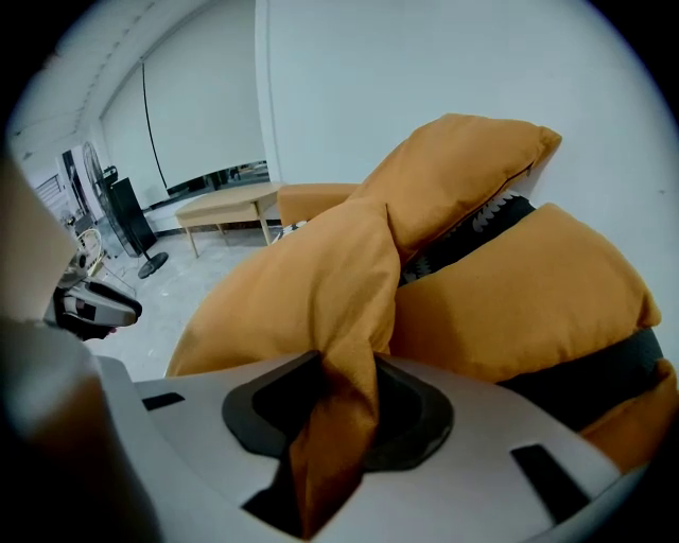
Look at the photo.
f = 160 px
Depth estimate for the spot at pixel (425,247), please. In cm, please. 26.7
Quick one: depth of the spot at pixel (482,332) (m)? 0.099
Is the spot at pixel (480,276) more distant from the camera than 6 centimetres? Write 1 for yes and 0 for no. 1
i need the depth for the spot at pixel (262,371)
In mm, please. 68
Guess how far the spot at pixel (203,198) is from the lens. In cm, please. 105.2
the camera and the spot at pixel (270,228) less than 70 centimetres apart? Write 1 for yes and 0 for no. 0
